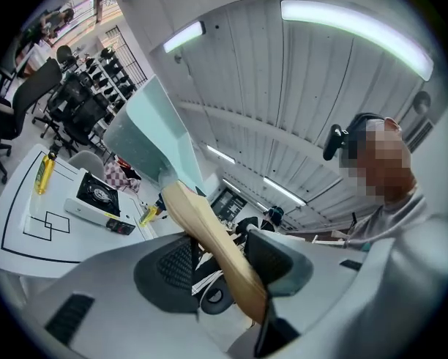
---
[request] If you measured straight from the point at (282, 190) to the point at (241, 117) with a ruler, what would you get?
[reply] 197 cm
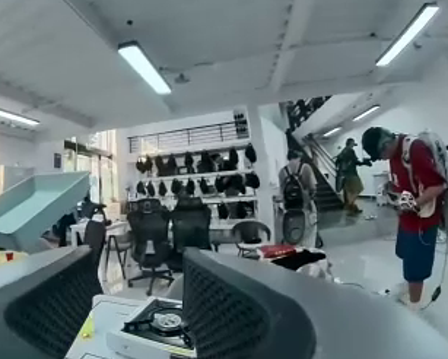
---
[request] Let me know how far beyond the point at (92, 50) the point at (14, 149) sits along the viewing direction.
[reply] 160 cm
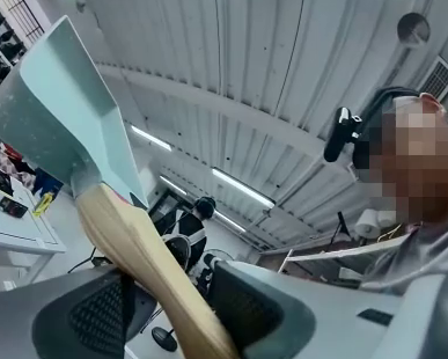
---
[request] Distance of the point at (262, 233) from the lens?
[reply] 523 cm
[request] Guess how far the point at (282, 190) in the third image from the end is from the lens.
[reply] 255 cm
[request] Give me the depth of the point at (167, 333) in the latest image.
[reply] 184 cm
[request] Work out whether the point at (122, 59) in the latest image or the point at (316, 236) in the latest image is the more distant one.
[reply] the point at (316, 236) in the latest image
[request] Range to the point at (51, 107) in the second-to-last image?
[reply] 295 cm
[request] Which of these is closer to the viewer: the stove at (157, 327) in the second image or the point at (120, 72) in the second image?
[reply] the stove at (157, 327) in the second image
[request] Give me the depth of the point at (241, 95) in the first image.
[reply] 176 cm
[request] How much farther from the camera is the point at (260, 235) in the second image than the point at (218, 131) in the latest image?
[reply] 54 cm
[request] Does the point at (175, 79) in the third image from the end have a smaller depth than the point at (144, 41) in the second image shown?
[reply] no
